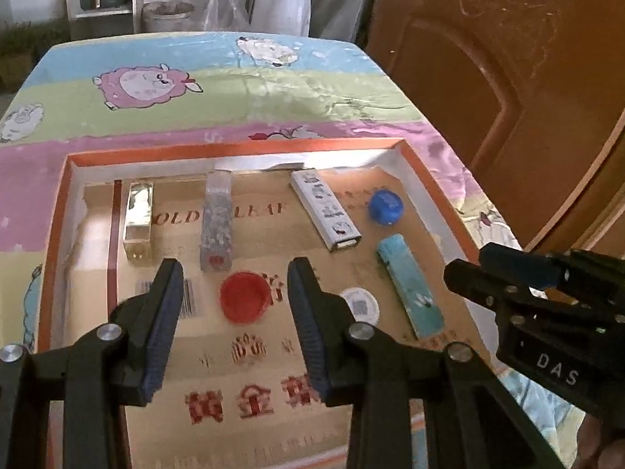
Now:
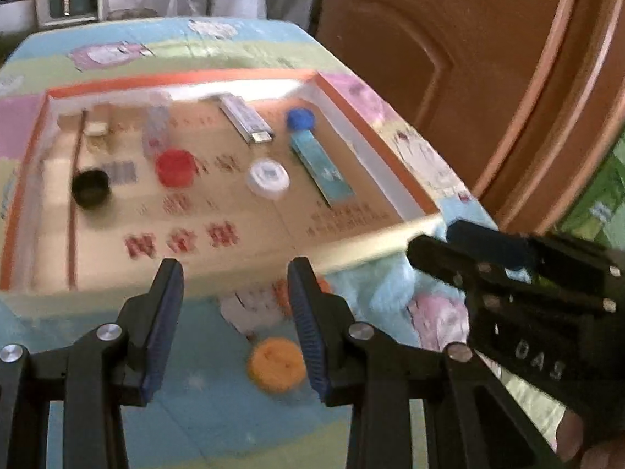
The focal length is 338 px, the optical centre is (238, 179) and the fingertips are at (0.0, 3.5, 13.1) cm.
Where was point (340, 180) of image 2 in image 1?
[431, 305]
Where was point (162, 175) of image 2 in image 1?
[227, 307]
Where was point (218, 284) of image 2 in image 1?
[295, 456]
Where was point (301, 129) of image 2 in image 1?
[388, 226]
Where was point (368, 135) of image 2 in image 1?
[453, 222]
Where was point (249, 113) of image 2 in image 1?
[328, 201]
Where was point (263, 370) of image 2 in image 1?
out of view
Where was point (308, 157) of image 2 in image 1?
[398, 271]
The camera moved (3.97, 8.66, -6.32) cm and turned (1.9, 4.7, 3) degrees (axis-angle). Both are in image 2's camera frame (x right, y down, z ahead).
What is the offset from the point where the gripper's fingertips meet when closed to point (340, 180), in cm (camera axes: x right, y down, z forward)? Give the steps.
Match in image 1: (431, 305)
Lens distortion: too large to triangulate
Depth ~ 26.4 cm
Right of the camera ~ 8.2 cm
Down from the camera ~ 0.0 cm
Offset = (right, down, depth) - fingertips = (8.2, 0.0, 26.4) - (0.0, 3.5, 13.1) = (8.2, -3.5, 13.3) cm
Between the fingers? no
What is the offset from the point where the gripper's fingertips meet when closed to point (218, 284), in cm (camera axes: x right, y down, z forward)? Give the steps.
Match in image 1: (295, 456)
Lens distortion: too large to triangulate
Depth ~ 18.2 cm
Right of the camera = (x - centre x) * depth / focal length = (218 - 238) * 18.2 / 338 = -1.1 cm
Down from the camera = (y - centre y) * depth / focal length = (284 - 179) * 18.2 / 338 = 5.7 cm
Offset = (right, down, depth) - fingertips = (-1.1, 5.7, 18.2) - (0.0, 3.5, 13.1) = (-1.1, 2.2, 5.1) cm
Between the fingers? no
